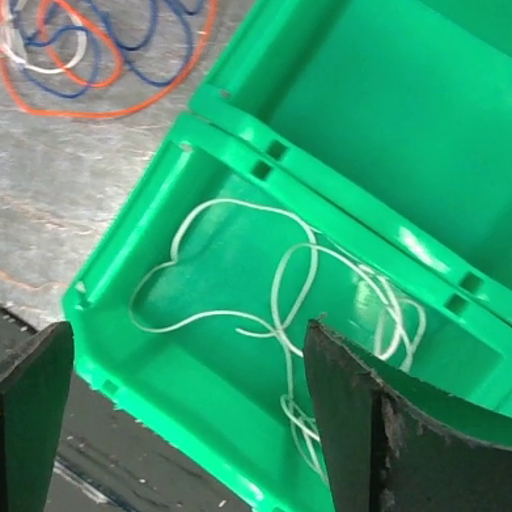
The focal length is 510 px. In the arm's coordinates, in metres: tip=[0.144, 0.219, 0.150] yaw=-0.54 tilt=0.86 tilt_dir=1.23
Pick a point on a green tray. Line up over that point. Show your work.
Green tray: pixel (434, 92)
Going straight down, the gripper lands at: (242, 293)
Gap right in the image ~ 0.097 m
Gap up in the image ~ 0.103 m
Image right, in the arm's axes = (cos(yaw), sin(yaw)) = (cos(-0.54), sin(-0.54)) = (0.858, -0.514)
Image up, in the arm's axes = (-sin(yaw), cos(yaw)) = (0.514, 0.858)
Move = gap right * image right + gap up * image up = 0.097 * (0.858, -0.514) + 0.103 * (0.514, 0.858) = (0.136, 0.039) m
Goal = tip + move = (0.144, 0.219) + (0.136, 0.039) = (0.280, 0.258) m
Distance to move = sqrt(0.136**2 + 0.039**2) = 0.141 m
Lined up already (within 0.02 m)? 0.141 >= 0.02, so no
